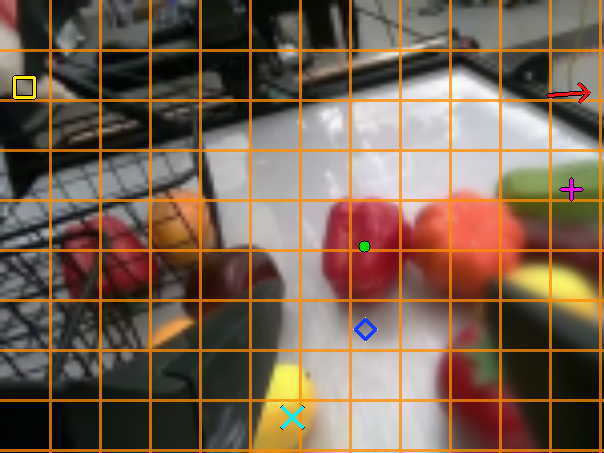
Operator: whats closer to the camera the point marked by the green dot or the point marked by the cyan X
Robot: The point marked by the cyan X.
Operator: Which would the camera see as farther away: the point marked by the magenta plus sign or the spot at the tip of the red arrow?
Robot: The spot at the tip of the red arrow.
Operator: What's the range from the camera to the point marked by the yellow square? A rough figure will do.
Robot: 27 centimetres.
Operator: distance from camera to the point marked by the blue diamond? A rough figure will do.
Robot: 31 centimetres.
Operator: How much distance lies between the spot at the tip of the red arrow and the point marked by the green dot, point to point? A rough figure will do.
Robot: 295 centimetres.
